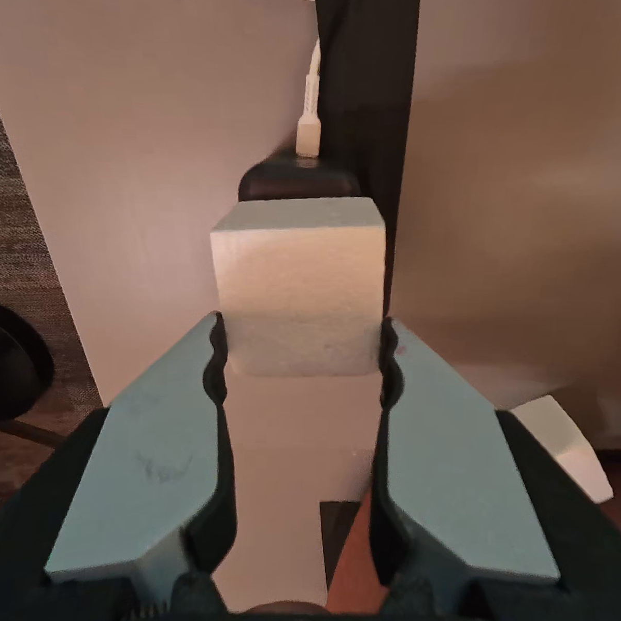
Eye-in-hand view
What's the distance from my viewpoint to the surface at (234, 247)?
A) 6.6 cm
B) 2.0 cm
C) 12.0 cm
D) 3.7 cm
C)
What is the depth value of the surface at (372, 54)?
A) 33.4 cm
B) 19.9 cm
B)
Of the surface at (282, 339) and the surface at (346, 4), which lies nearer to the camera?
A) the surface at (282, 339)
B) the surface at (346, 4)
A)
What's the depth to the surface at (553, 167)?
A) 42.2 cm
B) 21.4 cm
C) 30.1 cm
B)
